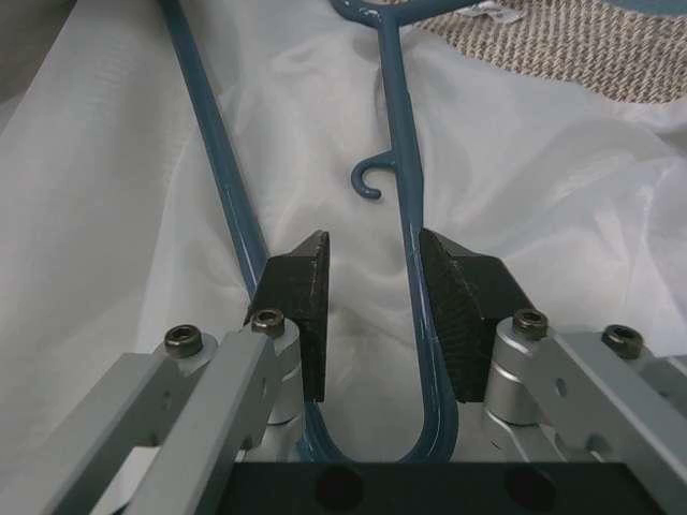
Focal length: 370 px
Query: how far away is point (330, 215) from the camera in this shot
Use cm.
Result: ~16.9 cm
